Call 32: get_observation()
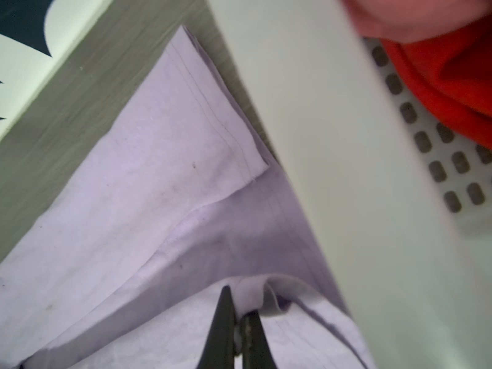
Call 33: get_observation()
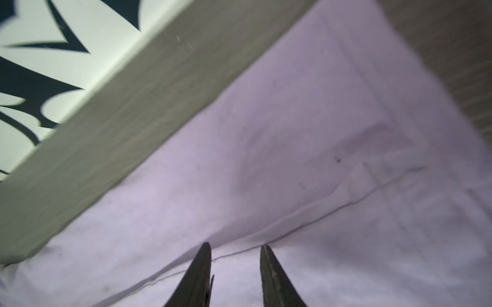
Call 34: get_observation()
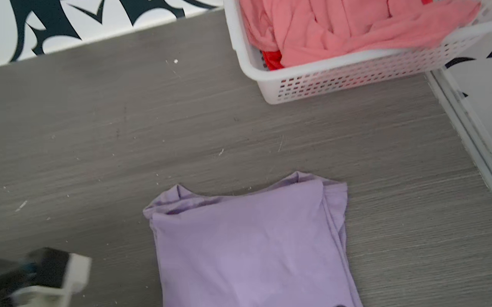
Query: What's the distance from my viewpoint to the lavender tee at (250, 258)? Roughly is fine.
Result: Approximately 13 in.
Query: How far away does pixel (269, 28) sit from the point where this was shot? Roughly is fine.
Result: Approximately 17 in.
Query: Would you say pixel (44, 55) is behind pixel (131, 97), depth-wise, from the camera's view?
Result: Yes.
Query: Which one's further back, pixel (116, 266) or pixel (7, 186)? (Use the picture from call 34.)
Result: Pixel (7, 186).
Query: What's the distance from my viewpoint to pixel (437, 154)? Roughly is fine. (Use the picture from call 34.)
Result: Approximately 15 in.
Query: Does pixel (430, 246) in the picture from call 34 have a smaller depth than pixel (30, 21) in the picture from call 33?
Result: No.
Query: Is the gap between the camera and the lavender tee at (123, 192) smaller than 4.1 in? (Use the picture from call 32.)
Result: No.
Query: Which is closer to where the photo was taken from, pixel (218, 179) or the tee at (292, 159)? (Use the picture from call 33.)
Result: The tee at (292, 159).
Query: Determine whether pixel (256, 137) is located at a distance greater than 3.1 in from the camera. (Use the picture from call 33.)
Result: Yes.
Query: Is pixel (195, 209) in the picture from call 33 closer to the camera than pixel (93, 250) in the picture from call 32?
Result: Yes.
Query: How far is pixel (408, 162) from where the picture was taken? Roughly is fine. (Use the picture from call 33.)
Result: Approximately 3 in.
